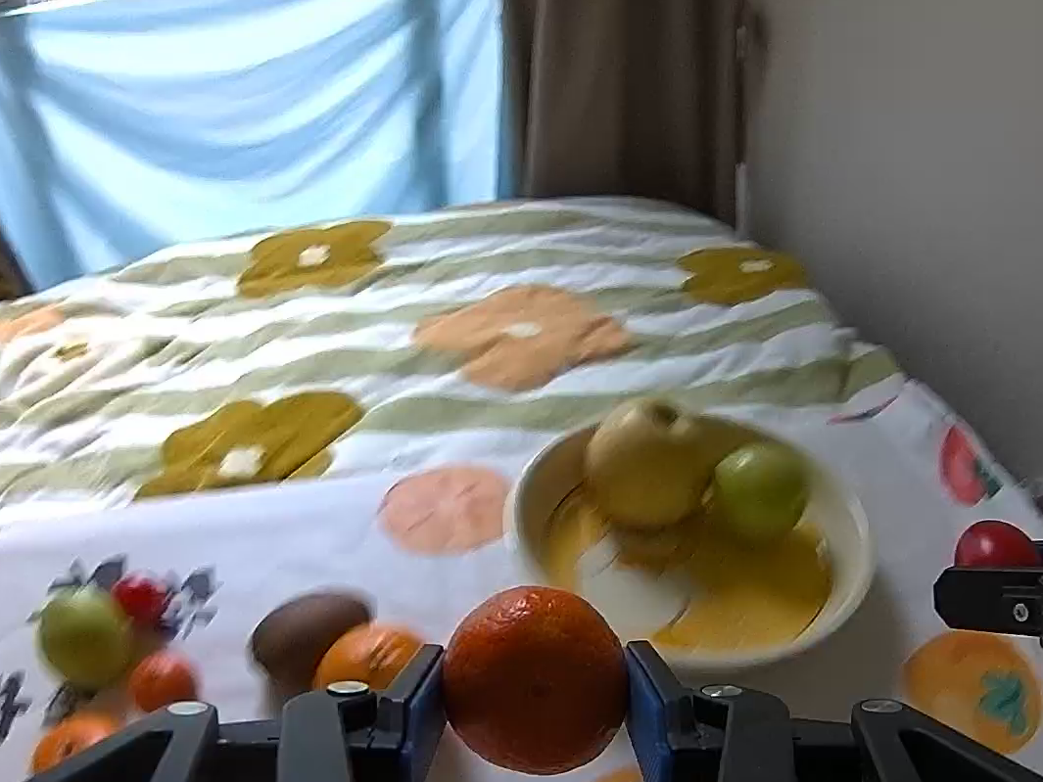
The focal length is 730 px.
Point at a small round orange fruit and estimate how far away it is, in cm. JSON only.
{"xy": [536, 667], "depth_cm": 13.1}
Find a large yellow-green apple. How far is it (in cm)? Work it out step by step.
Pixel: (644, 469)
Edge pixels: (632, 400), (658, 528)
Size in the image = √((658 - 632)² + (528 - 400)²) = 131 px
Actual size ≈ 7.2 cm
Distance from the camera = focal length × actual size / size in the image = 730 × 7.2 / 131 = 40.1 cm
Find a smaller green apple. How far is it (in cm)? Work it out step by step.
Pixel: (758, 483)
Edge pixels: (760, 442), (760, 542)
Size in the image = 542 - 442 = 100 px
Actual size ≈ 5.6 cm
Distance from the camera = focal length × actual size / size in the image = 730 × 5.6 / 100 = 40.9 cm
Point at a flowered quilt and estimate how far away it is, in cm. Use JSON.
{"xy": [421, 341], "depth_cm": 96.1}
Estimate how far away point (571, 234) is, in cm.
121.5
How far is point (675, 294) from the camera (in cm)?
107.2
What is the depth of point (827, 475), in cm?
41.2
